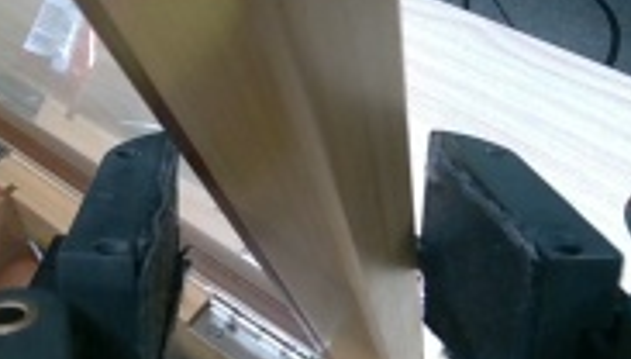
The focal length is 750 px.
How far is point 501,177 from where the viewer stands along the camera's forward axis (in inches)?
3.57

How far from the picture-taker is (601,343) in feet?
0.25

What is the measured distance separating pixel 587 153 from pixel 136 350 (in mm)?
344

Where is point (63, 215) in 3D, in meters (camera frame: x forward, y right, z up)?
(0.246, -0.085, -0.012)

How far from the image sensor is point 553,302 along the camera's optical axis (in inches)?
2.98

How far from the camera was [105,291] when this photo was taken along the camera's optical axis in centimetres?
6.9

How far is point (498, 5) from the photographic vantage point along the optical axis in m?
1.46

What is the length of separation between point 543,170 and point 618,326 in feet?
1.01

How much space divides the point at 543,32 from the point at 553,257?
56.25 inches

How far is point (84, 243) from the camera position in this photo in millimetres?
71

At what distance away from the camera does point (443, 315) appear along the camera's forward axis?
0.319 ft

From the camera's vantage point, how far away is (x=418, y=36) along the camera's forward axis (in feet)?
1.41

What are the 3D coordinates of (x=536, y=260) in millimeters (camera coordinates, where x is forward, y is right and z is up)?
(75, 21, -8)

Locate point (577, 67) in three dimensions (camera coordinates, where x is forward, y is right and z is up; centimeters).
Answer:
(42.0, 14.0, 6.1)

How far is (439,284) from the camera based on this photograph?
9.7 centimetres
